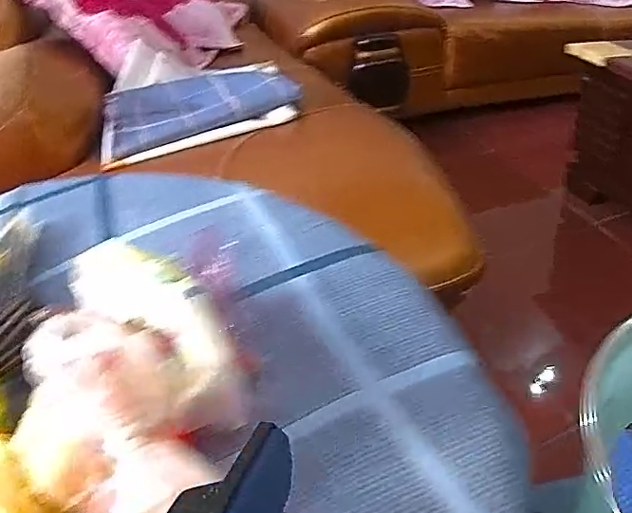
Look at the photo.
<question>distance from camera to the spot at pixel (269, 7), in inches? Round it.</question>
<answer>79in</answer>
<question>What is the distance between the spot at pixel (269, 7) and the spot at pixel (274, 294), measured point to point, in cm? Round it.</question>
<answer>192cm</answer>
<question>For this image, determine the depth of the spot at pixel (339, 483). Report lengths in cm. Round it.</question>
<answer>23cm</answer>
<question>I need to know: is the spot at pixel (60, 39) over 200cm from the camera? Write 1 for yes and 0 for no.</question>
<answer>0</answer>
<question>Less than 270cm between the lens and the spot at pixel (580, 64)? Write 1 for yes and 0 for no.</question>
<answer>1</answer>
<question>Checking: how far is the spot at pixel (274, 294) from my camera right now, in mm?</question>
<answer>335mm</answer>
